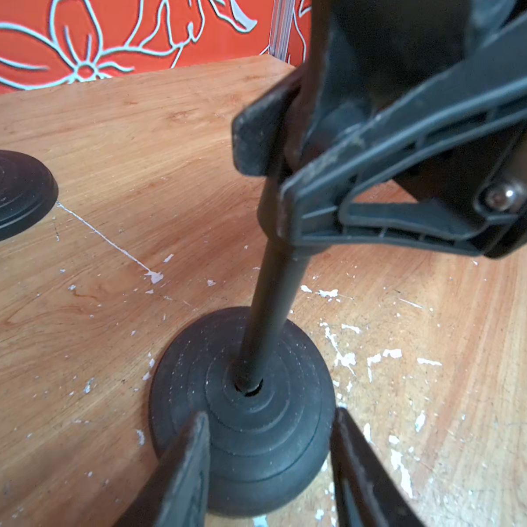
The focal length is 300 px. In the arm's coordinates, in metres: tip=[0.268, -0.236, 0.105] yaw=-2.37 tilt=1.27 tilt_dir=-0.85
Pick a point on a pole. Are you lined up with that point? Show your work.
Pole: at (275, 297)
Spot straight below the gripper: (245, 479)
Error right in the image ≈ 0.000 m
Error up in the image ≈ 0.033 m
Image right, in the arm's axes = (cos(yaw), sin(yaw)) = (cos(-2.37), sin(-2.37)) = (-0.717, -0.697)
Image up, in the arm's axes = (-sin(yaw), cos(yaw)) = (0.697, -0.717)
Move = error right * image right + error up * image up = 0.000 * (-0.717, -0.697) + 0.033 * (0.697, -0.717) = (0.023, -0.024) m
New position = tip + move = (0.268, -0.236) + (0.023, -0.024) = (0.291, -0.260) m
Distance to move = sqrt(0.023^2 + (-0.024)^2) = 0.033 m
Lined up (within 0.02 m)? 0.033 >= 0.02, so no
